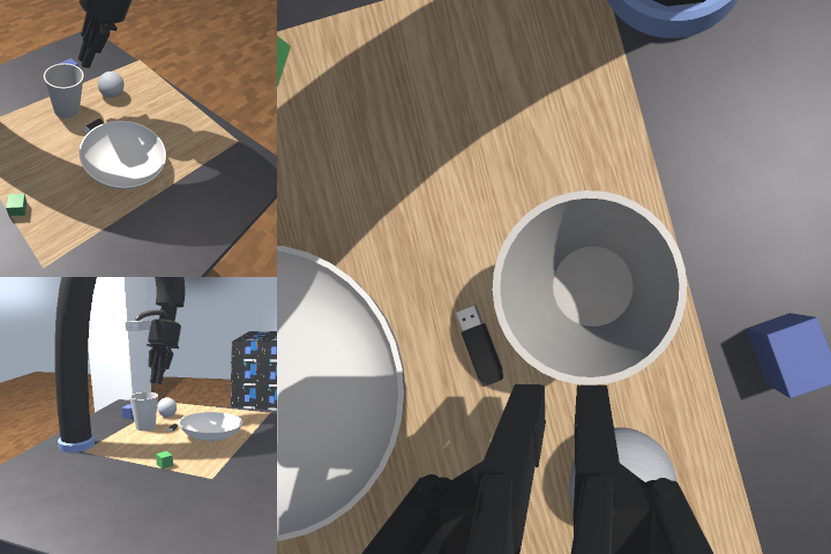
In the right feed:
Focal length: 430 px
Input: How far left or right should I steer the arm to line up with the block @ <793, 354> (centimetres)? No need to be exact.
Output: Maybe 11 cm to the right.
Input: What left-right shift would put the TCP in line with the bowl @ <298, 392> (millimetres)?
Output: Looks like 166 mm to the left.
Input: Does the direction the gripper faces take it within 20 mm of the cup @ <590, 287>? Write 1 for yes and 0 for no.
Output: 1
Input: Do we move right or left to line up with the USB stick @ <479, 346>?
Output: Left, as far as I can tell.
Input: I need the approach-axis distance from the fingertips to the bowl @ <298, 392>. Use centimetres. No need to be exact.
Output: 10 cm ahead.
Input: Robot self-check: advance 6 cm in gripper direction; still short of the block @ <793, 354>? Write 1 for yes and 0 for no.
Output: 1
